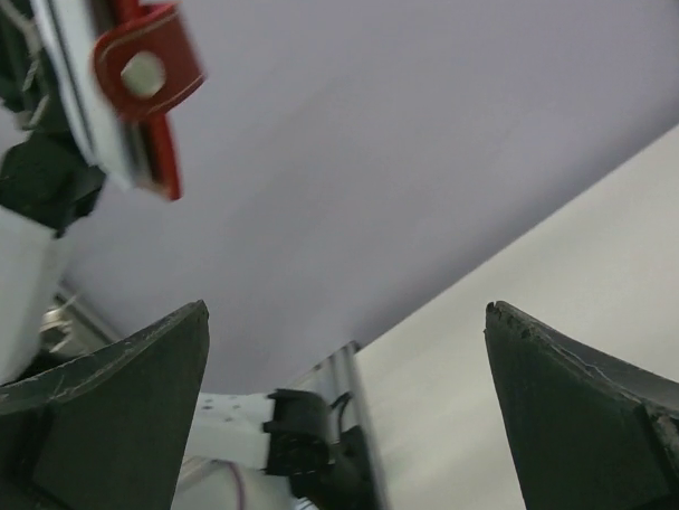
Say the depth of pixel (386, 180).
(a) 9 in
(b) 5 in
(c) 16 in
(d) 30 in
(d)
how far pixel (30, 206) from pixel (579, 115)
(a) 16 in
(b) 29 in
(c) 8 in
(d) 53 in
(b)
What's the z-distance of pixel (579, 115) from the camera?
(a) 88 in
(b) 29 in
(c) 51 in
(b)
Which would the camera see as farther away: pixel (388, 210) or pixel (30, 206)?
(a) pixel (30, 206)
(b) pixel (388, 210)
(b)
In this picture, how far from the camera is pixel (513, 190)?
(a) 63 in
(b) 30 in
(c) 15 in
(d) 7 in
(b)
Find the distance between pixel (501, 279) and the camera.
(a) 28 in
(b) 13 in
(c) 60 in
(d) 6 in
(a)
